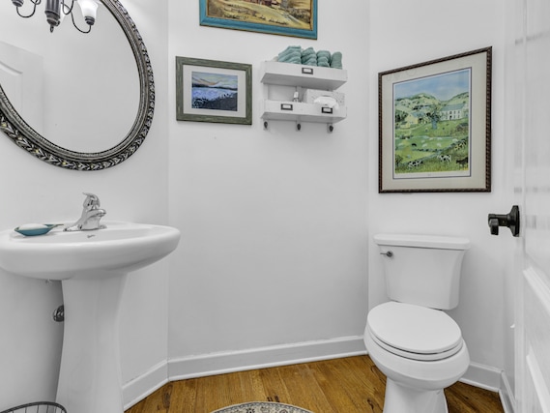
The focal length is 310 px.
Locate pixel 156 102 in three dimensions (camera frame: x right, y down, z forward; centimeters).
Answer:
(-62, -55, 161)

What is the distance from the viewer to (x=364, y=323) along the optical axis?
1992 mm

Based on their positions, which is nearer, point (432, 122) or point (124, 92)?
point (124, 92)

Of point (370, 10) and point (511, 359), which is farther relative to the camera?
point (370, 10)

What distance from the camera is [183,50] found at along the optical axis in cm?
169

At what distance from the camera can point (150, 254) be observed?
3.33 feet

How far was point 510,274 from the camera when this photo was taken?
1494 millimetres

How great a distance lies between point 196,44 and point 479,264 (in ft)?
6.41

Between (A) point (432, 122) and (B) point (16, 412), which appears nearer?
(B) point (16, 412)

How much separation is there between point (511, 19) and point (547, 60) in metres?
1.45

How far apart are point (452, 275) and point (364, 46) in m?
1.45

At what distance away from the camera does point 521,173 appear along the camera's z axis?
0.59 m

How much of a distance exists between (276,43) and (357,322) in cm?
180

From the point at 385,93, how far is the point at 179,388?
205cm

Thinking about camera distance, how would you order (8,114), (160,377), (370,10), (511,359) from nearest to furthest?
1. (8,114)
2. (511,359)
3. (160,377)
4. (370,10)

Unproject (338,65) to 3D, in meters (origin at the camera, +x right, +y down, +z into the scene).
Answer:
(0.36, -0.81, 1.77)

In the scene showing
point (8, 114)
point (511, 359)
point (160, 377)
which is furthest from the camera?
point (160, 377)

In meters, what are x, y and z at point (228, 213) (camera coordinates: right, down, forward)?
(-0.27, 0.04, 1.78)

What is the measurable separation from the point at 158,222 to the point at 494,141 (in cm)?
180

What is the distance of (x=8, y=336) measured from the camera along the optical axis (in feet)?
3.52

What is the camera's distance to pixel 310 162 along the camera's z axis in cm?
190

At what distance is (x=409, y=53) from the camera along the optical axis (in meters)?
1.84

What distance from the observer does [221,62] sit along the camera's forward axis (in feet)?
5.70
